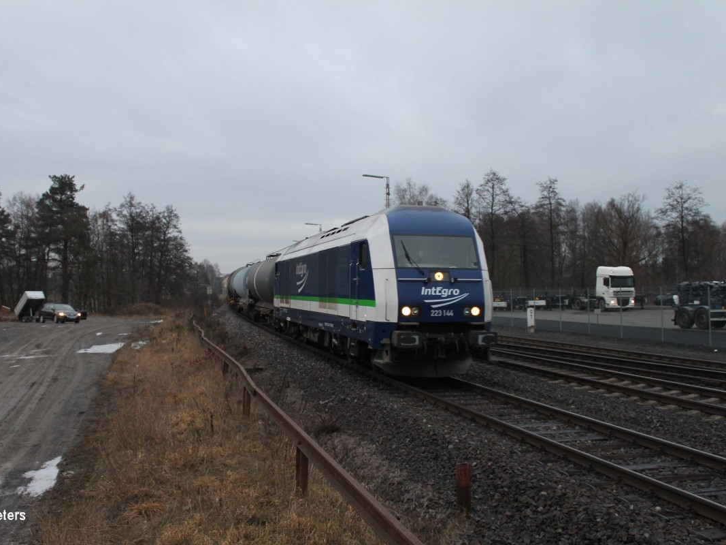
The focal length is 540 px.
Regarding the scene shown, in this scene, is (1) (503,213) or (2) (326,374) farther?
(1) (503,213)

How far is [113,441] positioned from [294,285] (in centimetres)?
1040

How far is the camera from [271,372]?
14.2 metres

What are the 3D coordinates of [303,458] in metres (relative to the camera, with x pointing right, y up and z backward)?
(-0.56, -1.72, -5.03)

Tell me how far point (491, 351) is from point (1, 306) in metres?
45.2

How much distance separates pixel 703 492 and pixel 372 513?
3805 mm

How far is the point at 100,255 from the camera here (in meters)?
53.4

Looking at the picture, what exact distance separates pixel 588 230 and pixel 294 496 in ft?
210

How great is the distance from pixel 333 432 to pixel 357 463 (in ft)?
4.32

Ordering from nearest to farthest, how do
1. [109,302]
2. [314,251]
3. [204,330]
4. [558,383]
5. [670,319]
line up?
[558,383], [314,251], [204,330], [670,319], [109,302]

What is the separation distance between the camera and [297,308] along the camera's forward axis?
55.7 feet

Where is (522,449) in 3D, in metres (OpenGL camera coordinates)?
(1.94, -2.15, -6.66)

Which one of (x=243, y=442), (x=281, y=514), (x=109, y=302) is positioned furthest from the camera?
(x=109, y=302)

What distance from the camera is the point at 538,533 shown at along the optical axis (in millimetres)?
4698

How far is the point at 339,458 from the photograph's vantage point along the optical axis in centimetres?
731

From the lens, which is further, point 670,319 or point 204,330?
point 670,319

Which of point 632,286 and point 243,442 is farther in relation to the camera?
point 632,286

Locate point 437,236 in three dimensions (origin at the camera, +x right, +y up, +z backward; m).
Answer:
(1.44, 0.69, -10.63)

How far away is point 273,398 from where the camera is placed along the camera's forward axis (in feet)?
36.4

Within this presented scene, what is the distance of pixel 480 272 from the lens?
10.6 meters

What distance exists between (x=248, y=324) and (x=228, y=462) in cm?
2420

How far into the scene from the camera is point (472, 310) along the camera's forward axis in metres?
10.3

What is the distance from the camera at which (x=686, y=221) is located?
52380mm
